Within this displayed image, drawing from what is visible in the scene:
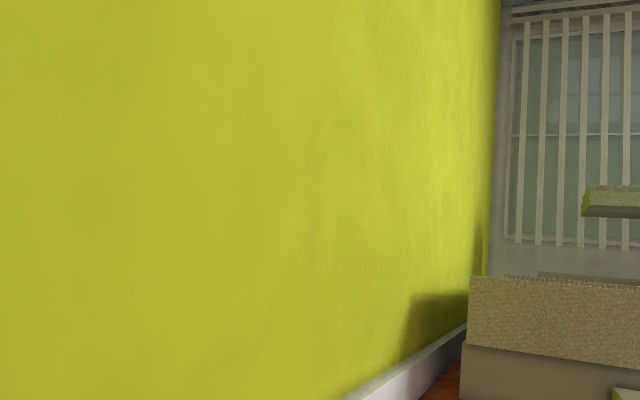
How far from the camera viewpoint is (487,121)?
12.344 feet

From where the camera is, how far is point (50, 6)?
370mm

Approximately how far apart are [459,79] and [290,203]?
6.016 feet

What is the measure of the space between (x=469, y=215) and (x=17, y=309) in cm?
278.6

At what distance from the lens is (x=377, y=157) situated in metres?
1.16

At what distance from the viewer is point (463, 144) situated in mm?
2544

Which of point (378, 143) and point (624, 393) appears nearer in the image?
point (378, 143)

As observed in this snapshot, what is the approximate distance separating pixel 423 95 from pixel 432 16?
1.028 ft

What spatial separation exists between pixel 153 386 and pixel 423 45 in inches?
54.56

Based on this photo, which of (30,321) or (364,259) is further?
(364,259)

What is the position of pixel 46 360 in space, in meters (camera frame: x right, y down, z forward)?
(-0.215, 0.126, 0.378)

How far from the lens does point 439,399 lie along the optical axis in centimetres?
152.7

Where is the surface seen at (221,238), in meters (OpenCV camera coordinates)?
(-0.120, 0.047, 0.586)

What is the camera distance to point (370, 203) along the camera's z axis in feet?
3.67

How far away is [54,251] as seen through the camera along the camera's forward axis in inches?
15.00

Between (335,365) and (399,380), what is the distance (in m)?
0.40

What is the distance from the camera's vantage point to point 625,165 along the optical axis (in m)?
3.85

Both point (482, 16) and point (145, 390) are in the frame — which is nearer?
point (145, 390)

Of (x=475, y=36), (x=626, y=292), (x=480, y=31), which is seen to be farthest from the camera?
(x=480, y=31)

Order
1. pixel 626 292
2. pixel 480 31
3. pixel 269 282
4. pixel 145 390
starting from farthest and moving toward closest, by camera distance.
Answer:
1. pixel 480 31
2. pixel 626 292
3. pixel 269 282
4. pixel 145 390

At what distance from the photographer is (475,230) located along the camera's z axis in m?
3.25

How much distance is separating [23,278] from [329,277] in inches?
23.80

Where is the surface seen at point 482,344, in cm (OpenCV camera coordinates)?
(51.7, 46.0, 152.9)
